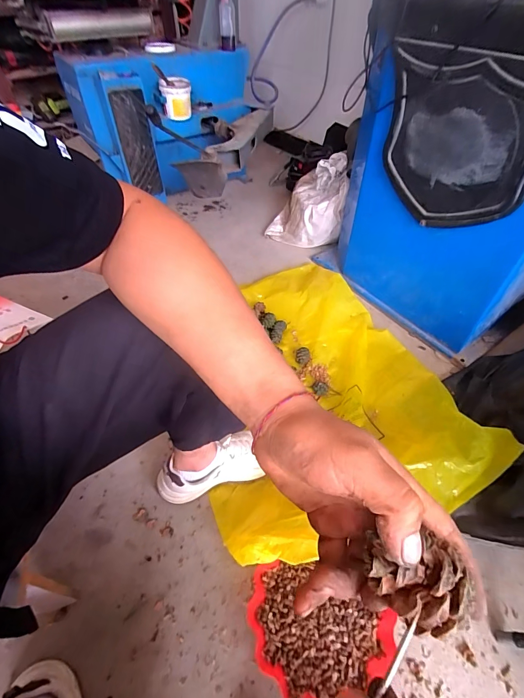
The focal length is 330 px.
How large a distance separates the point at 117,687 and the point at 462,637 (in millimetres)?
570

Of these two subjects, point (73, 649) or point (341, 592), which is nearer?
point (341, 592)

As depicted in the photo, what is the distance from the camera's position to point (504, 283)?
0.784 meters

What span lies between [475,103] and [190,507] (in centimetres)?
100.0

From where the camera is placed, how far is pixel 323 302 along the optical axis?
3.406 feet

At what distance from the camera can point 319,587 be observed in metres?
0.197

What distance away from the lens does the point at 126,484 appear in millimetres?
708

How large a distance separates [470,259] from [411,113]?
37.2 centimetres

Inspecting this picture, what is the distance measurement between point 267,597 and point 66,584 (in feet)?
1.198

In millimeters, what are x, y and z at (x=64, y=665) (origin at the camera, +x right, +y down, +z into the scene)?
(-317, 507, 531)

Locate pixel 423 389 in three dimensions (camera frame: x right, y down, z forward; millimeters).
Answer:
(418, 104, 857)

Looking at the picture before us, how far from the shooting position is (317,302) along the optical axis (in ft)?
3.451

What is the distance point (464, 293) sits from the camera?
882mm

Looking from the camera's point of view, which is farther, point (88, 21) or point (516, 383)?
point (88, 21)

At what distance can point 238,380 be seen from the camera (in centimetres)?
24.5

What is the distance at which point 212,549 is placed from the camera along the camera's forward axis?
0.646 meters

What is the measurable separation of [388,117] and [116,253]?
2.813 feet

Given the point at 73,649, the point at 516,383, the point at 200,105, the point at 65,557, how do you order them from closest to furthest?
the point at 73,649 → the point at 65,557 → the point at 516,383 → the point at 200,105

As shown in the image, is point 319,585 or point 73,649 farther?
point 73,649

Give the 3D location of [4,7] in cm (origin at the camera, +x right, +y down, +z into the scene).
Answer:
(-122.1, -162.0, 157.5)

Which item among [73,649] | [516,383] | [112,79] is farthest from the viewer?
[112,79]

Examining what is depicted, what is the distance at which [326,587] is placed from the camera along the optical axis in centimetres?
19.7

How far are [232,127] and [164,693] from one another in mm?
1613
